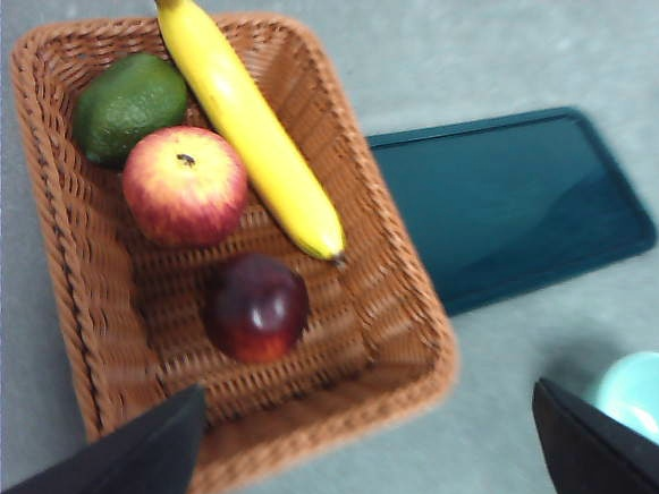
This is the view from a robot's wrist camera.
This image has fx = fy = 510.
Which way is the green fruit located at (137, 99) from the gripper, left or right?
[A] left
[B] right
[A] left
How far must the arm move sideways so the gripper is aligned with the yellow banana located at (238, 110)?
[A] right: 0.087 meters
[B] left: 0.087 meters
[B] left: 0.087 meters
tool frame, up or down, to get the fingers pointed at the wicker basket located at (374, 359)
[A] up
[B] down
[B] down
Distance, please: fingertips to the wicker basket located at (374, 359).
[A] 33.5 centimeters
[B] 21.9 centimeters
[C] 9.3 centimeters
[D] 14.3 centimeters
[B] 21.9 centimeters
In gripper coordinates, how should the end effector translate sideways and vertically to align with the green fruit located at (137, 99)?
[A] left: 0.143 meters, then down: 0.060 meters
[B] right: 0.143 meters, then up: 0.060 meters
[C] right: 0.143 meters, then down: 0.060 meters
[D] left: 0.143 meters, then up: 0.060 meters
[D] left: 0.143 meters, then up: 0.060 meters
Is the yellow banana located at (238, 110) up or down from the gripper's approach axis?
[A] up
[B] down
[A] up
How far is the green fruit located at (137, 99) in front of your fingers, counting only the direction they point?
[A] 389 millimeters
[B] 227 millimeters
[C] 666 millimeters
[B] 227 millimeters
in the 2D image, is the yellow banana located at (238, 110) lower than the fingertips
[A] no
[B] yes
[A] no
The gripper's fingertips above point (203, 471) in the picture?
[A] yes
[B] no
[A] yes
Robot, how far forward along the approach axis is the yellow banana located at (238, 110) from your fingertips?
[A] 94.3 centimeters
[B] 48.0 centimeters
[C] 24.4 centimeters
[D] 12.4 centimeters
[C] 24.4 centimeters
